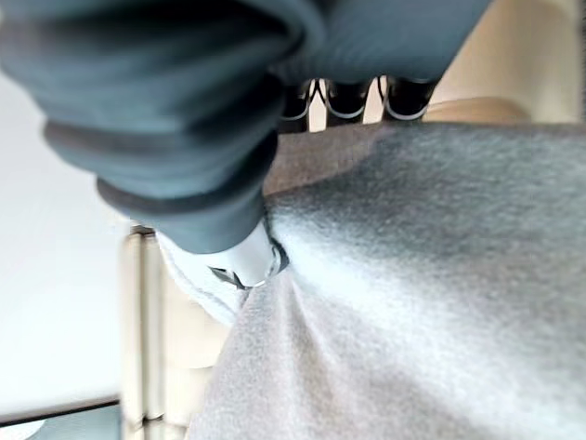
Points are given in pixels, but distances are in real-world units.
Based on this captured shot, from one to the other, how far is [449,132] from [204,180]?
0.084m

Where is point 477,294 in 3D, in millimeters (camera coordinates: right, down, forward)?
(45, 18, 73)

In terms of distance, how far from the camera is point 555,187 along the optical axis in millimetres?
78

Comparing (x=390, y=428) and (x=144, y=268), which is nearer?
(x=390, y=428)

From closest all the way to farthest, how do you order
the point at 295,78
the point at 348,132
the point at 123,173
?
the point at 123,173, the point at 295,78, the point at 348,132

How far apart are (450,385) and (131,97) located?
3.40 inches

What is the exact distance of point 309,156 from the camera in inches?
4.26

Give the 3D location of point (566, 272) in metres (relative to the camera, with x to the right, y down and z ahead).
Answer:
(0.061, 0.012, 0.068)

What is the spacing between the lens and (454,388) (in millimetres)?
69

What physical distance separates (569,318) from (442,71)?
0.242 feet

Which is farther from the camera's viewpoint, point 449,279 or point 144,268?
point 144,268

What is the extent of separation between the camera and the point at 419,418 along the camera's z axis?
7.1 cm

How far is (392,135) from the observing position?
0.103m

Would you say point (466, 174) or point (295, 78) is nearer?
point (295, 78)

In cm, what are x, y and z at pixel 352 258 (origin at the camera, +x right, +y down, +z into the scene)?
(1.8, 1.2, 9.0)

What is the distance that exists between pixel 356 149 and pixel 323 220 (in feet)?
0.097

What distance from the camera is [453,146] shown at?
94 millimetres

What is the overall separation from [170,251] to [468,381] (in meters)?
0.097

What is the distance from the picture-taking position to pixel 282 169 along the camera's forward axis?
0.108m

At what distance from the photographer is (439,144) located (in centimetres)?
9.6

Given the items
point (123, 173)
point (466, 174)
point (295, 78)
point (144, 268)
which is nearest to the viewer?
point (123, 173)

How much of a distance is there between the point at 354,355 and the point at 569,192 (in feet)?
0.228

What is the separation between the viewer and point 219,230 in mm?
64
